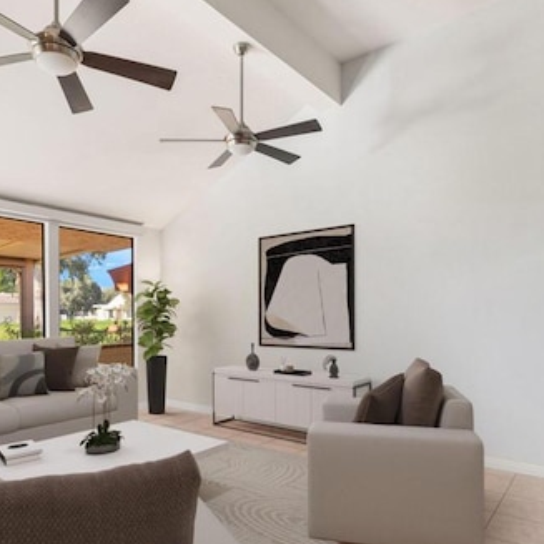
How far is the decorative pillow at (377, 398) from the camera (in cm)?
262.9
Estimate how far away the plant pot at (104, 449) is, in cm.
278.3
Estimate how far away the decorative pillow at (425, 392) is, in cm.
252.3
